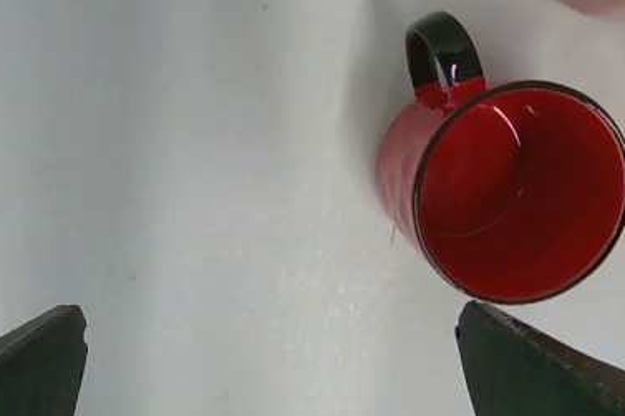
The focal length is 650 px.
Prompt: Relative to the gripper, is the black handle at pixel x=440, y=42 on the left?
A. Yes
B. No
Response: B. No

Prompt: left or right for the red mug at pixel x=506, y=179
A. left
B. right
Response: B. right

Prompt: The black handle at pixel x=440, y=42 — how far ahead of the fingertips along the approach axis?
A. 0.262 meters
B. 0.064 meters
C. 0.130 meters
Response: C. 0.130 meters

